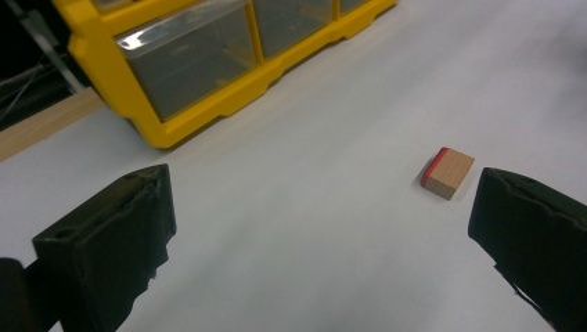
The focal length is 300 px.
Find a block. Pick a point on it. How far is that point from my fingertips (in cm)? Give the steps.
Where the fingertips would meet: pixel (319, 186), depth ~ 11.4 cm
Block: pixel (449, 172), depth ~ 21.9 cm
Ahead = object depth - fingertip depth = 21.9 - 11.4 = 10.5 cm
Right of the fingertips ~ 10.4 cm
Down from the fingertips ~ -0.3 cm
Distance = sqrt(ahead**2 + right**2 + down**2) = sqrt(10.5**2 + 10.4**2 + (-0.3)**2) = 14.8 cm
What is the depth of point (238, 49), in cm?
28.4
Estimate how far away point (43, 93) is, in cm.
139.9
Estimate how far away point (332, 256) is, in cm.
20.4
